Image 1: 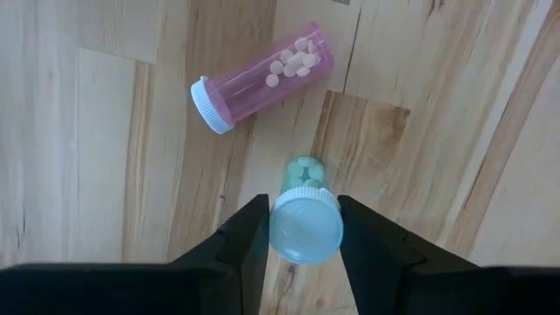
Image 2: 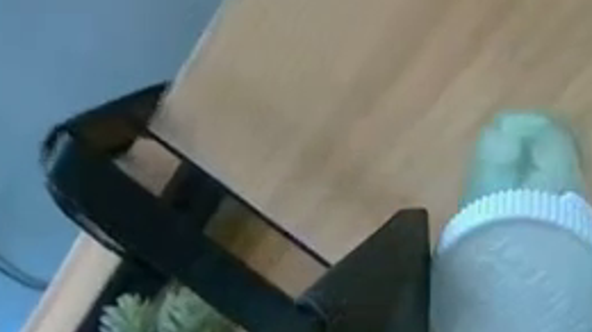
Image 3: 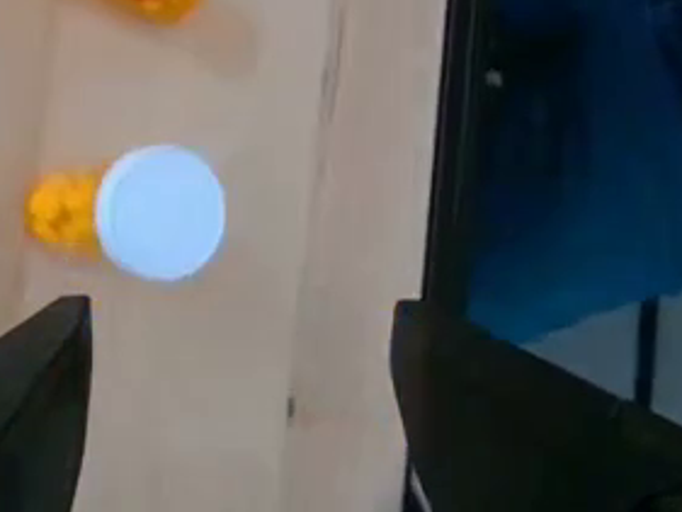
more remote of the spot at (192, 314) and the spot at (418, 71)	spot at (418, 71)
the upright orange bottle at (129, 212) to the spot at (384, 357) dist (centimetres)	14.9
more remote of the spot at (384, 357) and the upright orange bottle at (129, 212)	spot at (384, 357)
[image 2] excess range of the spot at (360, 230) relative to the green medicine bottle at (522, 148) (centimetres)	2.9
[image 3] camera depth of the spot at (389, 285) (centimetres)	28.3
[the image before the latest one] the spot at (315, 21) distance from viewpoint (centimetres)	16.0
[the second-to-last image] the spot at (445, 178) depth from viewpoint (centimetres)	15.8
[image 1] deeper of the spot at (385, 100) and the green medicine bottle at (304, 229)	spot at (385, 100)
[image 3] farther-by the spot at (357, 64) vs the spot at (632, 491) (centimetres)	20.2
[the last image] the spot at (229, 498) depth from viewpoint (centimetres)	24.6
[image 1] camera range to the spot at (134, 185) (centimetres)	16.8
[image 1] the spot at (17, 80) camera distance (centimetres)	15.6
